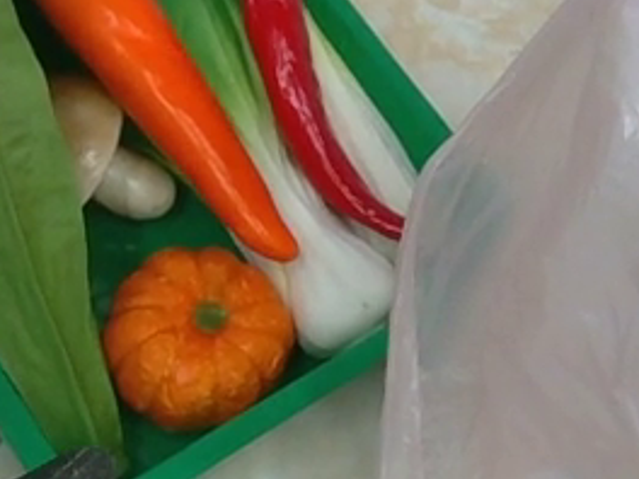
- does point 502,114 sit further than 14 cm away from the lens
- Yes.
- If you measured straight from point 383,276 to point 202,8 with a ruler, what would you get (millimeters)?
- 143 mm.
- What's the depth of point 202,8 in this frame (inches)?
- 18.8 in.
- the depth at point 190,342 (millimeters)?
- 426 mm.
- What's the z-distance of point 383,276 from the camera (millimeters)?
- 460 mm.
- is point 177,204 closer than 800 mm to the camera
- Yes.
